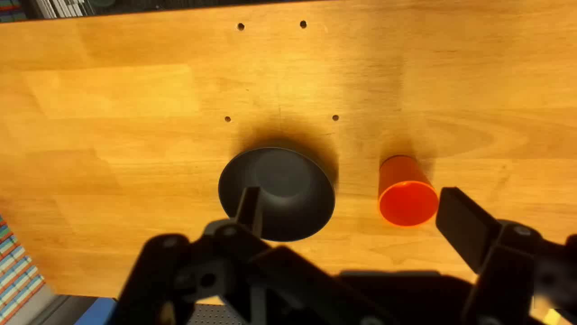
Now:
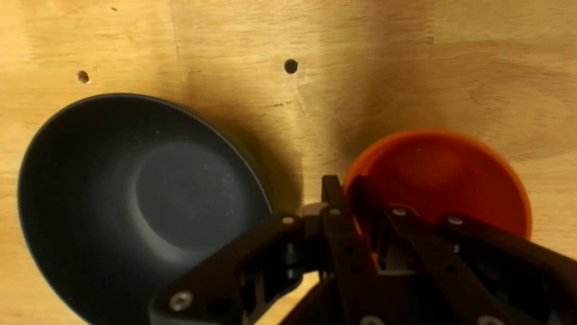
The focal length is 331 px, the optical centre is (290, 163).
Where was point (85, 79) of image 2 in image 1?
[229, 120]
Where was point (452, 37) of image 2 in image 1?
[409, 108]
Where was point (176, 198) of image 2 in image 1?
[276, 174]
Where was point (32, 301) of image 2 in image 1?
[191, 223]
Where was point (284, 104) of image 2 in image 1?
[331, 133]
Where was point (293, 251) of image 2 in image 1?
on the gripper
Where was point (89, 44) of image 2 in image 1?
[232, 105]
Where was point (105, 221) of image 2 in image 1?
[243, 187]
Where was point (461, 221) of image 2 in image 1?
on the gripper
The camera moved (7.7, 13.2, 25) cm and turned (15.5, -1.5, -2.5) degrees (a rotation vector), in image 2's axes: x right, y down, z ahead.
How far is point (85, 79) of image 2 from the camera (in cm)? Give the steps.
In image 1: (229, 120)
Lens distortion: small
Corrected for the turn = (229, 120) rotated by (-15.5, 1.5, 2.5) degrees = (238, 208)
Shift in x = 238 − 85 = 153 px
Pixels from centre = 238 − 290 = -52 px
Depth = (focal length × move right − pixels from centre × move ahead) / shift = (331 × 7.7 − (-52) × 25) / 153 = (2548.7 − (-1300)) / 153 = 3848.7 / 153 = 25.2 cm
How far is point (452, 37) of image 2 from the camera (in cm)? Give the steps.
In image 1: (409, 108)
Lens distortion: small
Corrected for the turn = (409, 108) rotated by (-15.5, 1.5, 2.5) degrees = (419, 204)
Shift in y = 204 − 37 = 167 px
Pixels from centre = 204 − 163 = 41 px
Depth = (focal length × move down − pixels from centre × move ahead) / shift = (331 × 13.2 − 41 × 25) / 167 = (4369.2 − 1025) / 167 = 3344.2 / 167 = 20.0 cm
